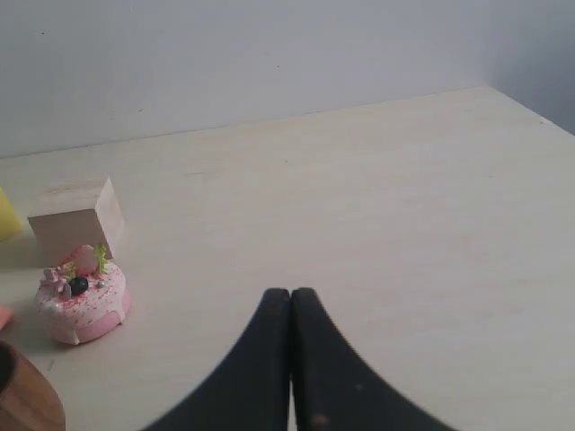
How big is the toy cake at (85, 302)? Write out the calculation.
Physical size ≈ 6.3 cm
Edge pixels: (60, 264), (105, 333)
Size in pixels = √((105 − 60)² + (333 − 264)²) = 82 px
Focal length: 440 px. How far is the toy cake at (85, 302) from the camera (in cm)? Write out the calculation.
Depth = focal length × physical size ÷ size in pixels = 440 × 6.3 ÷ 82 = 33.8 cm
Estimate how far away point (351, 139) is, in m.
0.595
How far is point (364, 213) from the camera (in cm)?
45.2
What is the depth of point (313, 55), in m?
0.640
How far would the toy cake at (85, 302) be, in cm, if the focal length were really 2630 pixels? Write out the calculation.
Depth = focal length × physical size ÷ size in pixels = 2630 × 6.3 ÷ 82 = 202.1 cm
